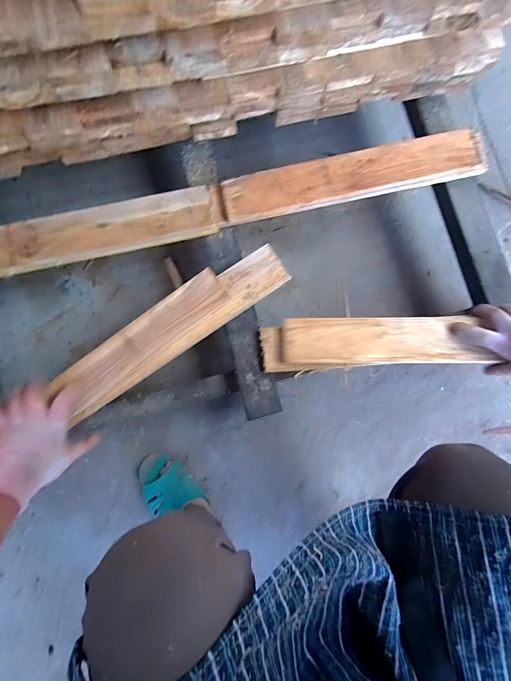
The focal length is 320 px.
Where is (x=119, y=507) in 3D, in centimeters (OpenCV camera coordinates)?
(-25.7, 31.6, 60.0)

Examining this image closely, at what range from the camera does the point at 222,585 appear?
0.22m

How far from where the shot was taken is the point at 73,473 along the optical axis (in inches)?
23.88

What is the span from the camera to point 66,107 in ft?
1.46

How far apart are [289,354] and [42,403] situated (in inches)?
14.32

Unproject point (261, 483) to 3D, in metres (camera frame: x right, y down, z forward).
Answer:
(0.011, 0.282, 0.624)

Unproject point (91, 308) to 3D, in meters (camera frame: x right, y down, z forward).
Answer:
(-0.333, -0.065, 0.646)

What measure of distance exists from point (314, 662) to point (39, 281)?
28.90 inches

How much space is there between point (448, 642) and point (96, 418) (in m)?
0.54

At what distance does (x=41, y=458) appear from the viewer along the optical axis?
416 mm

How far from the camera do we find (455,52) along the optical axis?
1.595 ft

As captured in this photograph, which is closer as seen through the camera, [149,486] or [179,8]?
[179,8]

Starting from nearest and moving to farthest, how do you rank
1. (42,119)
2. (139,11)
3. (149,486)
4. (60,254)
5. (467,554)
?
(467,554)
(139,11)
(42,119)
(60,254)
(149,486)

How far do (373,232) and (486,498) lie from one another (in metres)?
0.56

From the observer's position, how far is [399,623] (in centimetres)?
30.8

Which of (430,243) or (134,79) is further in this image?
(430,243)

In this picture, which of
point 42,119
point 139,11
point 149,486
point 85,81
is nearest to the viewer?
point 139,11

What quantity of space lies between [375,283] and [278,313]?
23.4cm

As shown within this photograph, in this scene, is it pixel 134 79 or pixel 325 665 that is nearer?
pixel 325 665

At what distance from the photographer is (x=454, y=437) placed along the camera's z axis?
0.64m

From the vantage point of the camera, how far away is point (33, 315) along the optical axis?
0.64m

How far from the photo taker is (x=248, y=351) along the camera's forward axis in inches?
20.91

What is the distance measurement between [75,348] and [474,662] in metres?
0.72
